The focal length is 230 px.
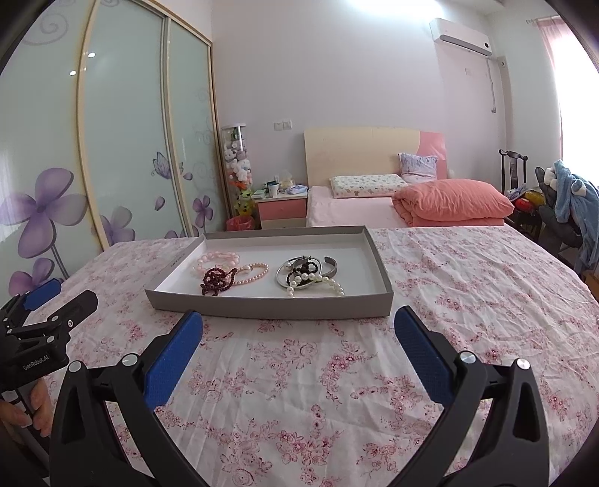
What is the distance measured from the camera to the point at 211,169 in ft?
6.593

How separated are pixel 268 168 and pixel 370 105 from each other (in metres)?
1.212

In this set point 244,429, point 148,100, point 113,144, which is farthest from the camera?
point 148,100

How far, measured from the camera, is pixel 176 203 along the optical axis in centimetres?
148.6

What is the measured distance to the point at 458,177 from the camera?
2093mm

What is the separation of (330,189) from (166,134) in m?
1.453

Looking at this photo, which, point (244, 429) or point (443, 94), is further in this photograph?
point (443, 94)

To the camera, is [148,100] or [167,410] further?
[148,100]

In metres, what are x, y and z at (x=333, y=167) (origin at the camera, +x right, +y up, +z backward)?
(0.326, 0.723, -2.121)

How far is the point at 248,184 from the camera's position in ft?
7.115

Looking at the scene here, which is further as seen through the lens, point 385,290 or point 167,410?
point 385,290

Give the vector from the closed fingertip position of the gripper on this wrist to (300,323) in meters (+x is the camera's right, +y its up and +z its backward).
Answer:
(0.000, -0.054, -0.121)

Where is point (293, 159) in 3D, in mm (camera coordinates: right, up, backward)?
(-52, 827, -2194)

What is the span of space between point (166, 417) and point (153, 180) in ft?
4.839

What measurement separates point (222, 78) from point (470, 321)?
2642 millimetres

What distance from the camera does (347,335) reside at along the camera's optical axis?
8.91 inches

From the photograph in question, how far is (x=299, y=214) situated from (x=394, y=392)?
193.2 centimetres

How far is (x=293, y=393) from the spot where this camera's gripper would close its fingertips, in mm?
100

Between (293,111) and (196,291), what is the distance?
7.079 ft

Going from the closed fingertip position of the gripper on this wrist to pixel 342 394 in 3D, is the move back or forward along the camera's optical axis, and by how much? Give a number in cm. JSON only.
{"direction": "forward", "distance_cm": 3.3}

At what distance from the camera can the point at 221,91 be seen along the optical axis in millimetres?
1919

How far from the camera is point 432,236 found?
0.422 meters

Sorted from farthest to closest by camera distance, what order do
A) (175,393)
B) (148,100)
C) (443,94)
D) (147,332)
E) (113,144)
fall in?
(443,94) → (148,100) → (113,144) → (147,332) → (175,393)

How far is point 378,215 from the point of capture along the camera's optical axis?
1.416m

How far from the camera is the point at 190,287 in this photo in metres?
0.329

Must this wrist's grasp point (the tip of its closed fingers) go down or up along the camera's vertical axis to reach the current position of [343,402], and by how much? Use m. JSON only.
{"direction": "down", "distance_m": 0.094}

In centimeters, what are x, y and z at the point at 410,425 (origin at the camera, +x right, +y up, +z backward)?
(8.6, -14.1, -12.1)
